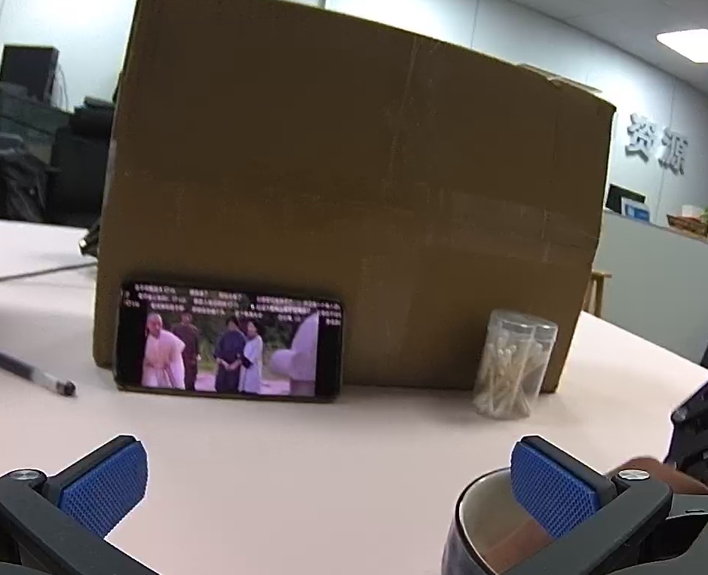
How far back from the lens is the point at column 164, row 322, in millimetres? 375
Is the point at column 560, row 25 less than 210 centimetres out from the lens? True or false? False.
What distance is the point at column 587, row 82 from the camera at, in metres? 4.590
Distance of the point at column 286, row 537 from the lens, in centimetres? 24.3
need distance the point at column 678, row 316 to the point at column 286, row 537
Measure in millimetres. 3584
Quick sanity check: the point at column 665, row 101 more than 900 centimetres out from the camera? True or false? False.
